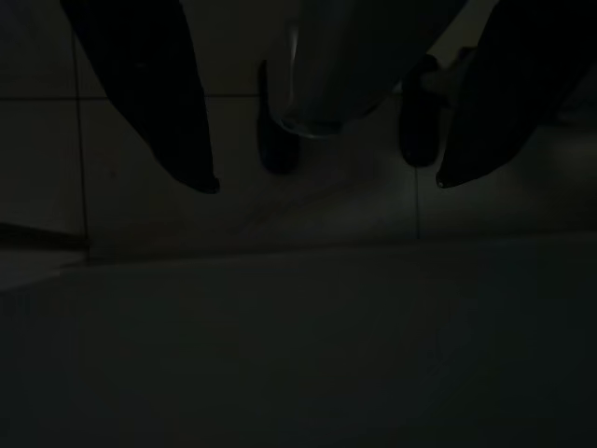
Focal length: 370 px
Is pixel 90,112 out past 100 cm from the camera?
=> nope
Measure how far pixel 319,189 and pixel 376,208 are from each other.
=> 10.2 cm
Give the depth of pixel 376,208 relative to the camera.
=> 62.6 cm
Let me know the depth of pixel 267,172.
=> 60.8 cm
Report the depth value at pixel 237,205.
=> 61.0 cm
how far between pixel 90,112 and pixel 288,178
=> 33.6 cm
